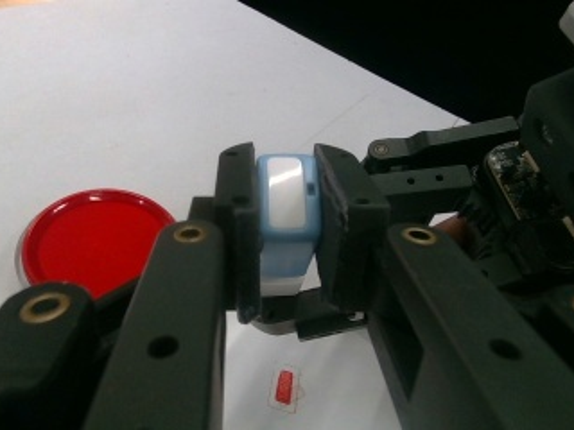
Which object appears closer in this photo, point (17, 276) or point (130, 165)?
point (17, 276)

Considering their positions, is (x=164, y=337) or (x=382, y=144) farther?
(x=382, y=144)

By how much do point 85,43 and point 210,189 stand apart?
19.9 cm

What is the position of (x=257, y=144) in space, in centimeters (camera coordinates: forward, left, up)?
(30.8, 2.4, 5.6)

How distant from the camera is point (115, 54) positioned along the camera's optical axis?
13.13 inches

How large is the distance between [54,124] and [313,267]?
0.198m

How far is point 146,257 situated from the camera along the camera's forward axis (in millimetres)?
192

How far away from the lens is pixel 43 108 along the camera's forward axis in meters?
0.260

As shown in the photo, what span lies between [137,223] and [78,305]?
154 millimetres

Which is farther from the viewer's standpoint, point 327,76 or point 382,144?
point 327,76

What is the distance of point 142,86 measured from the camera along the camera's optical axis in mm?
313

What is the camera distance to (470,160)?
15.4cm

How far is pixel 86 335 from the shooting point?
0.192 feet

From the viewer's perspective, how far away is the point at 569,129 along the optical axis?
0.103 m

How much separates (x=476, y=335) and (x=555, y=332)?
1.8 centimetres

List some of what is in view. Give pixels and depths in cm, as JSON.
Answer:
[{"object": "small red-printed label", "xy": [286, 393], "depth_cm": 18.1}]

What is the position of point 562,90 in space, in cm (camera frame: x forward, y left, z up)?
(10.6, -7.1, 3.2)

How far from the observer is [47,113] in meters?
0.257
